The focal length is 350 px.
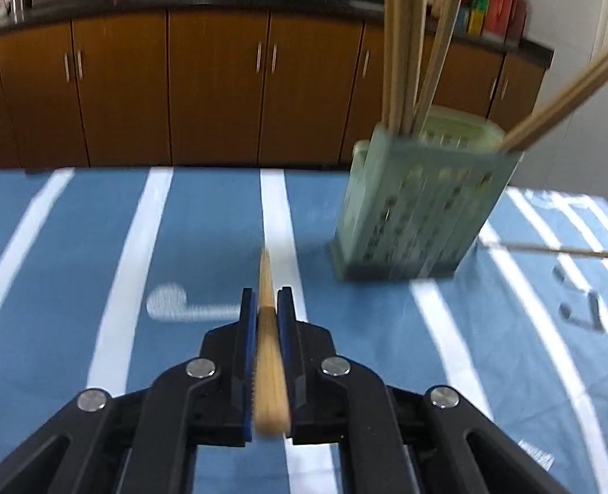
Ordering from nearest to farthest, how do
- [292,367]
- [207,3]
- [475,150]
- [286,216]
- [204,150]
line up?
[292,367] → [475,150] → [286,216] → [207,3] → [204,150]

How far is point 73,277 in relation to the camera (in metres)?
0.26

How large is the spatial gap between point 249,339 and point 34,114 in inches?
62.16

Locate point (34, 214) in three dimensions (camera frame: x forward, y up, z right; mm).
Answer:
(298, 28, -288)

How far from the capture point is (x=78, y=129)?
3.901 ft

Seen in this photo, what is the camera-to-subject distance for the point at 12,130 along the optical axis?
42.60 inches

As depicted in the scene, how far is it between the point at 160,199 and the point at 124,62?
1.08 metres

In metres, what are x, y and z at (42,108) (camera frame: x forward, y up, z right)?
(1.067, 0.552, -1.067)

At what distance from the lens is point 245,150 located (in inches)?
57.81

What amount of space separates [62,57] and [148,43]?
35.8 centimetres

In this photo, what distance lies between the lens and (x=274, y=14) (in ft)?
3.57

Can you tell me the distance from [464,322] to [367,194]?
15.4cm

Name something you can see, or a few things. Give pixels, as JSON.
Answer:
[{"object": "chopstick", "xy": [269, 344]}]

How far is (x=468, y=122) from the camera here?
27.5cm

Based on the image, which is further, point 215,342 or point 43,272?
point 43,272

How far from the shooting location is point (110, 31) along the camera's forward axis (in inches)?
37.93

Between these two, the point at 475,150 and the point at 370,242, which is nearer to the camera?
the point at 475,150

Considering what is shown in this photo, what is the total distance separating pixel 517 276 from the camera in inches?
13.90
